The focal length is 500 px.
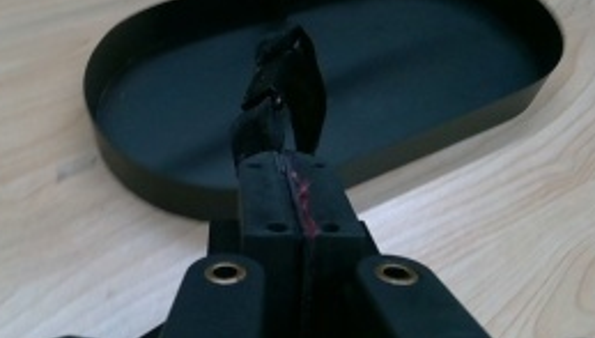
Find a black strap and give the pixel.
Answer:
(288,86)

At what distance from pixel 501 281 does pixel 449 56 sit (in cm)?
16.1

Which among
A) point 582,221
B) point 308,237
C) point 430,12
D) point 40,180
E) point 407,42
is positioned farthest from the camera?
point 430,12

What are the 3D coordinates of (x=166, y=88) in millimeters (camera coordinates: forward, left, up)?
(289, 78, 48)

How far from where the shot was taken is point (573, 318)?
236mm

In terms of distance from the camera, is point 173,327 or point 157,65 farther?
point 157,65

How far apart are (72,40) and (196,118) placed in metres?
0.111

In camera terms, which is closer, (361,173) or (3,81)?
(361,173)

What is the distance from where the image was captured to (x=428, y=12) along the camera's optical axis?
1.225 feet

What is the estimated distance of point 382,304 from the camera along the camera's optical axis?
0.067 meters

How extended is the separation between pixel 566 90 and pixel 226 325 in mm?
336

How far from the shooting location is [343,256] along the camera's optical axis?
80mm

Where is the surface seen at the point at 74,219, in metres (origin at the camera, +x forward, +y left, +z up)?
(0.229, 0.108, -0.024)

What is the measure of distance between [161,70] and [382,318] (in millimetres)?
264

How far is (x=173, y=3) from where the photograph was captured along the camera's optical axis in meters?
0.297

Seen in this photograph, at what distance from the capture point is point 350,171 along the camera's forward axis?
0.807 feet

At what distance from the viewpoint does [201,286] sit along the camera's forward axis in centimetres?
6.7

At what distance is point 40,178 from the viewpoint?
241 millimetres
